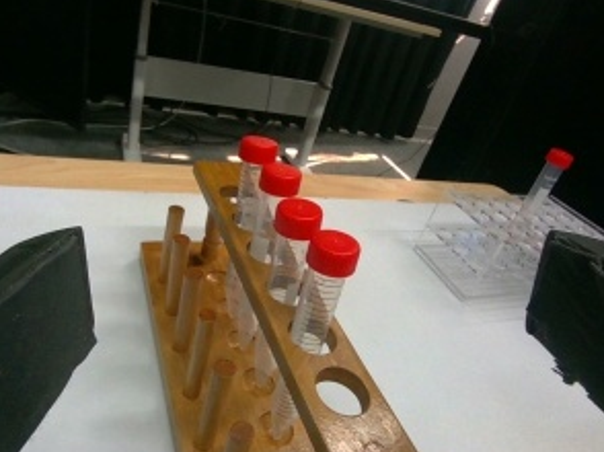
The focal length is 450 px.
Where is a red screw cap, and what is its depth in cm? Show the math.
Pixel: (280, 175)
Endpoints: (262, 175), (298, 184)
Apparent size = sqrt((298 - 262)^2 + (184 - 175)^2) = 37 px
True size ≈ 1.8 cm
Depth = focal length * true size / apparent size = 450 * 1.8 / 37 = 21.9 cm
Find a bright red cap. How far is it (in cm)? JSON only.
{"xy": [259, 148], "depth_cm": 24.3}
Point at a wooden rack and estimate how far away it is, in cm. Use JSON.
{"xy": [337, 444], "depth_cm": 15.8}
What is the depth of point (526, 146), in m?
1.422
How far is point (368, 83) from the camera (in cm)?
246.0
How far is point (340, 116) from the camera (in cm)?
253.5
